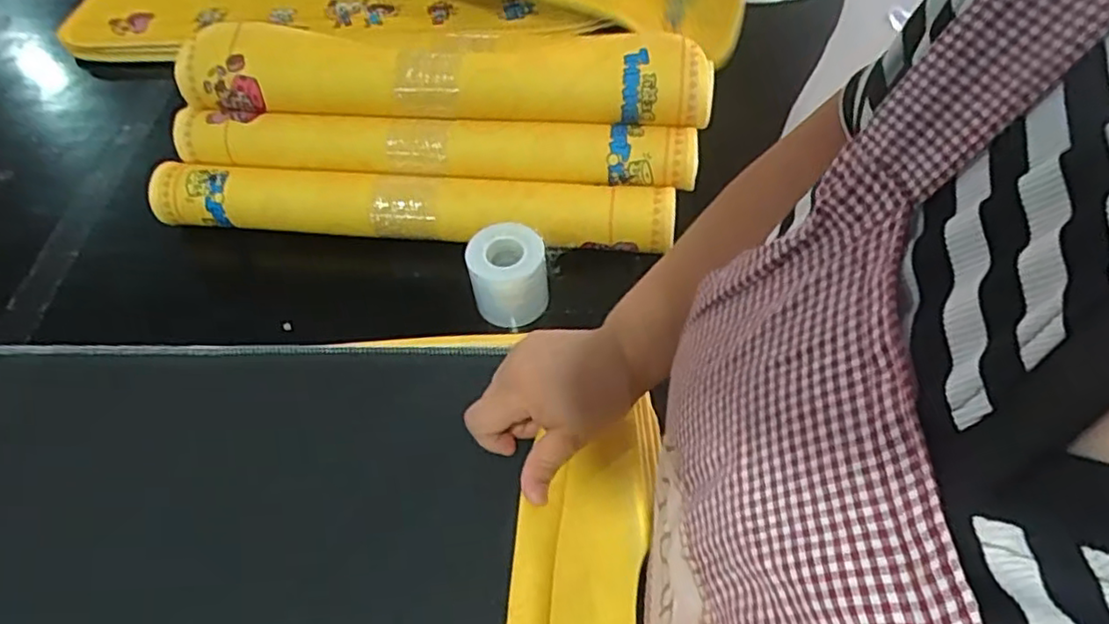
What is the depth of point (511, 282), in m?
0.559
